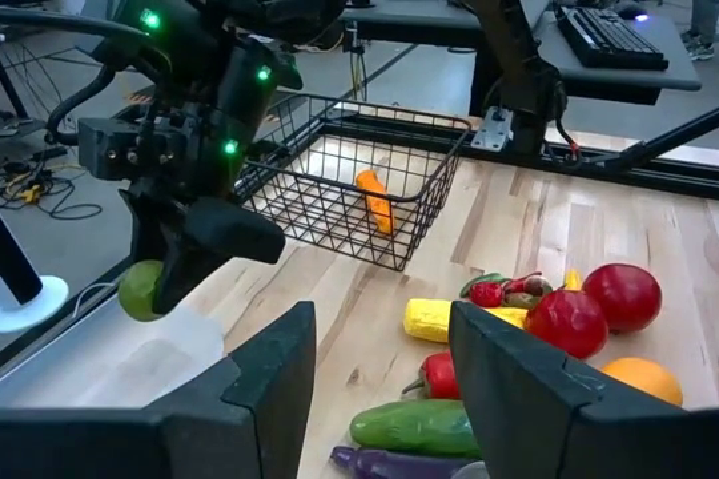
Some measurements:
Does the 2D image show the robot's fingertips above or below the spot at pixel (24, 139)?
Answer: below
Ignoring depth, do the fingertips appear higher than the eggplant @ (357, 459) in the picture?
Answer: yes
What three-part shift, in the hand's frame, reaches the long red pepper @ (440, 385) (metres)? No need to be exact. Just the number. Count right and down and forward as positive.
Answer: (0.07, 0.18, 0.21)
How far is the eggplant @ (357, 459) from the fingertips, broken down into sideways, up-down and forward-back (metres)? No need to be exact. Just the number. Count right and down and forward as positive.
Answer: (0.00, 0.21, 0.15)
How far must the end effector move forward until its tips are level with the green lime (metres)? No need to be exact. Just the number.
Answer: 0.19
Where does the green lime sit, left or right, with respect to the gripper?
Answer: left
